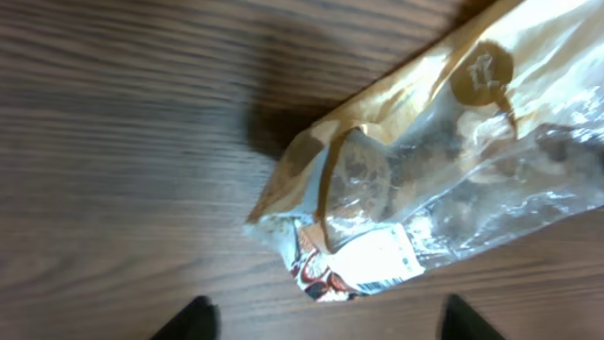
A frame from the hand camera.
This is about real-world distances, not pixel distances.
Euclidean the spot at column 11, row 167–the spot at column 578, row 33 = 21.3 centimetres.
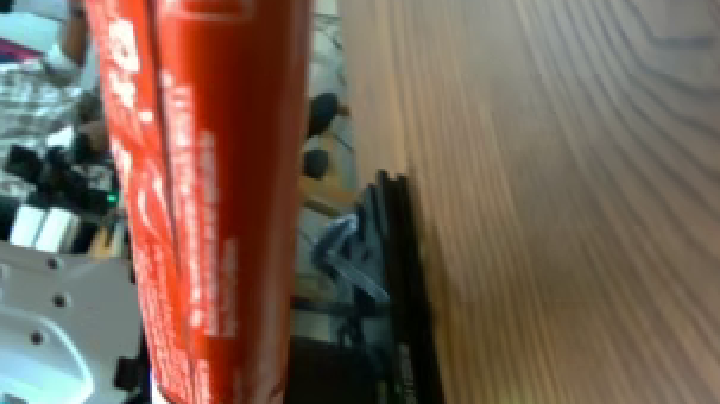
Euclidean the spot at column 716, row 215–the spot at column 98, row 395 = 23.5 centimetres.
